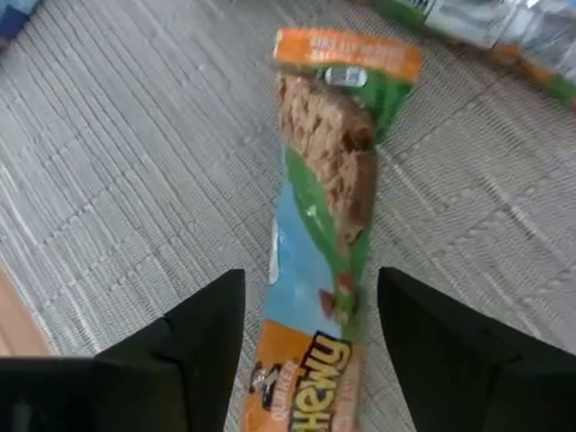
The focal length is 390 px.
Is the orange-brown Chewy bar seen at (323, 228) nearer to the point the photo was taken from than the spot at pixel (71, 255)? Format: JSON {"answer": true}
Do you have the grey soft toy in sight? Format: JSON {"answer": false}
